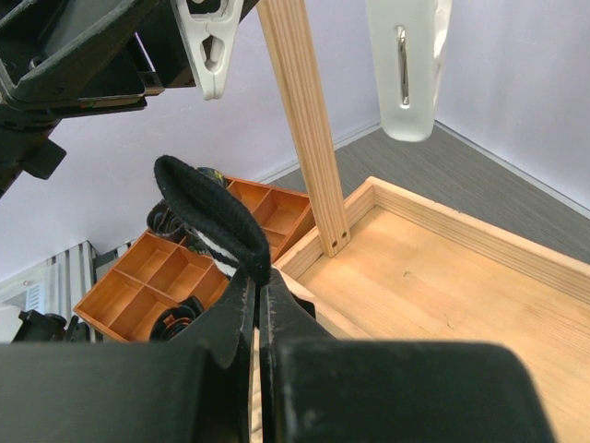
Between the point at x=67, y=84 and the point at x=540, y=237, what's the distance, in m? Roughly 0.606 metres
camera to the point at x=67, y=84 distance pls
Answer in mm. Roughly 135 millimetres
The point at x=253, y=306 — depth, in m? Roughly 0.104 metres
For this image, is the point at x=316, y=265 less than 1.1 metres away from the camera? Yes
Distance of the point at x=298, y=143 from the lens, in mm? Roughly 466 millimetres
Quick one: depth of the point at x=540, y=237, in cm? Roughly 57.0 centimetres
